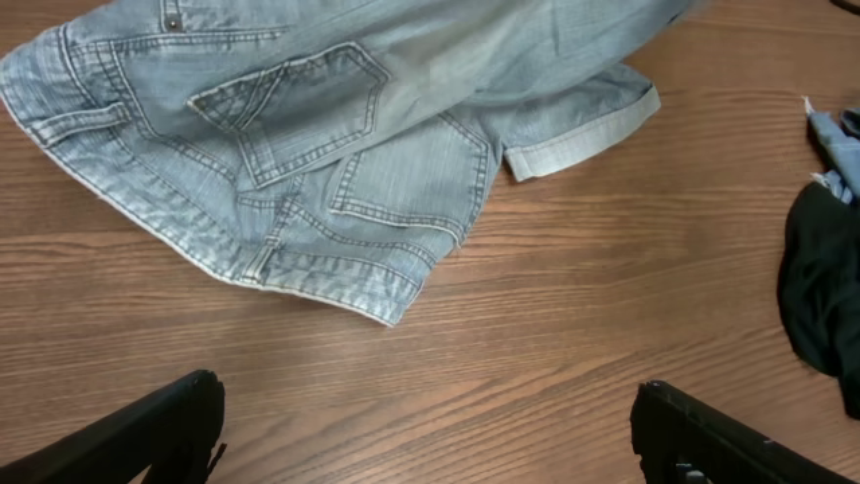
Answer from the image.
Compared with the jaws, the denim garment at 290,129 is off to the left.
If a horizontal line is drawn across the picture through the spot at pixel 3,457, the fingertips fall above it.
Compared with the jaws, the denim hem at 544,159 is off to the right.
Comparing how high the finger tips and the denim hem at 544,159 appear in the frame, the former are lower.
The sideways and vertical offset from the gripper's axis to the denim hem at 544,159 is 112 millimetres right and 43 millimetres down.
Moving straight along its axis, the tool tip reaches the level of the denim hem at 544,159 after 353 millimetres.
